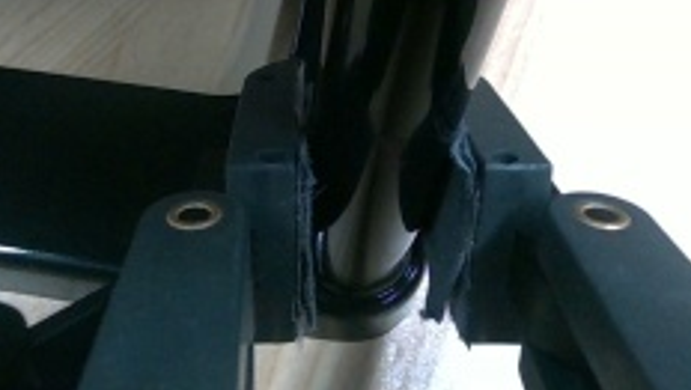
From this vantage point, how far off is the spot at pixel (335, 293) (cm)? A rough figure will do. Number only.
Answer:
10
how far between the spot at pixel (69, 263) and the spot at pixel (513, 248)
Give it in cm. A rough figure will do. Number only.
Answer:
6
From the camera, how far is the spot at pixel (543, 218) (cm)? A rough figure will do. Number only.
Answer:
8
